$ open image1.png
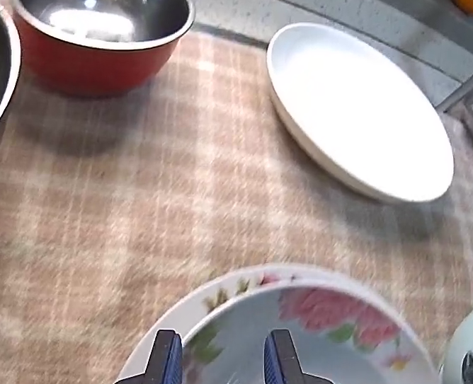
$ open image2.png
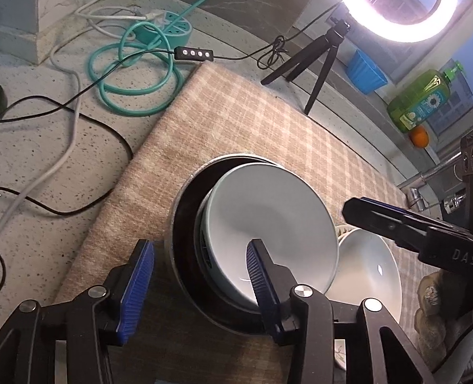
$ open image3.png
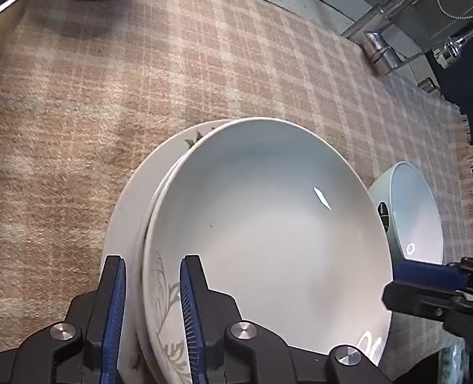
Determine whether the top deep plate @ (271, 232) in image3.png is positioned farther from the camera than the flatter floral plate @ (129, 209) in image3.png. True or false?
true
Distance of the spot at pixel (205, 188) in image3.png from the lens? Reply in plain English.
The spot at pixel (205, 188) in image3.png lies at roughly 17.5 cm from the camera.
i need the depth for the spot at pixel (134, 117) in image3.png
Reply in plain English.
The distance from the camera to the spot at pixel (134, 117) in image3.png is 20.5 cm.
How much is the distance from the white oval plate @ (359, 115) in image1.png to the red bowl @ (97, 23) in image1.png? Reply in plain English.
As the crow flies, the white oval plate @ (359, 115) in image1.png to the red bowl @ (97, 23) in image1.png is 22.2 cm.
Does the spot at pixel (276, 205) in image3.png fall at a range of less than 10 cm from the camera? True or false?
false
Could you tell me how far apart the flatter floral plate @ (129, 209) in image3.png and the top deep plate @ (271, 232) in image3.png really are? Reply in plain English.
A string stretched from the flatter floral plate @ (129, 209) in image3.png to the top deep plate @ (271, 232) in image3.png would measure 9.0 cm.
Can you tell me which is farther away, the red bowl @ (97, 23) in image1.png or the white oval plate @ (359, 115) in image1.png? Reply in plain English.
Of the red bowl @ (97, 23) in image1.png and the white oval plate @ (359, 115) in image1.png, the camera is farther from the white oval plate.
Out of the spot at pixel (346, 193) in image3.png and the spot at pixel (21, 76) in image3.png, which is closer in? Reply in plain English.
From the camera's viewpoint, the closer of the spot at pixel (346, 193) in image3.png and the spot at pixel (21, 76) in image3.png is the spot at pixel (21, 76) in image3.png.
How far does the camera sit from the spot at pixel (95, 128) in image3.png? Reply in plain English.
Measured from the camera, the spot at pixel (95, 128) in image3.png is 18.7 cm away.
